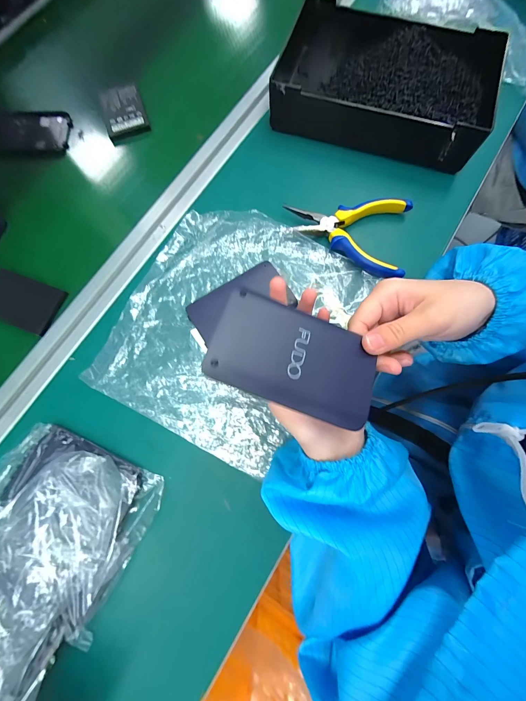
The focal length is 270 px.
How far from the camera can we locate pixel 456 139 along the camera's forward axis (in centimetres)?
30.7

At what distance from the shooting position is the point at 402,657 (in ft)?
0.530

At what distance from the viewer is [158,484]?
0.270 meters

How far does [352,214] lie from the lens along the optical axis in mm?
316

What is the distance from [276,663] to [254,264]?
0.559 metres

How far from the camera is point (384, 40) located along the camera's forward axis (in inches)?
13.77

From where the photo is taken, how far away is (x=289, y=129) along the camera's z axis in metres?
0.362

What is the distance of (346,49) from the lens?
0.372 meters

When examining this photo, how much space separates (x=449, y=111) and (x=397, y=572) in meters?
0.496

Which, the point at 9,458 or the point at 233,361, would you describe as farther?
the point at 9,458

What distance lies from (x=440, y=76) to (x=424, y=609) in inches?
21.80

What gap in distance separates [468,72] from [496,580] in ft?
1.754

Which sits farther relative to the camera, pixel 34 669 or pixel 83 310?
pixel 83 310

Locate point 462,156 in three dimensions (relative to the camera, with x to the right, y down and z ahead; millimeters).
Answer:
(236, -230, 322)

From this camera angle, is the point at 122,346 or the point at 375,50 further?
the point at 375,50

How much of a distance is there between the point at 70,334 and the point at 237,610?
1.350 feet

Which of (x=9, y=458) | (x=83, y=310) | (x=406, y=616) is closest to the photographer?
(x=406, y=616)

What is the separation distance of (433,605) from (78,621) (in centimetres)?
27.2

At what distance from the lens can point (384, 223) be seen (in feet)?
1.120

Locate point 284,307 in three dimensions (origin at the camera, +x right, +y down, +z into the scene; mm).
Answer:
(16, -32, 198)

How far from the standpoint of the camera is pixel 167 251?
327mm

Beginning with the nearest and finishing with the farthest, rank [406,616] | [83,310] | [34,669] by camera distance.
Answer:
[406,616] < [34,669] < [83,310]

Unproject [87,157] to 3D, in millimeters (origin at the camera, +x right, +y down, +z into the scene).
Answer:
(-668, -736, 1040)
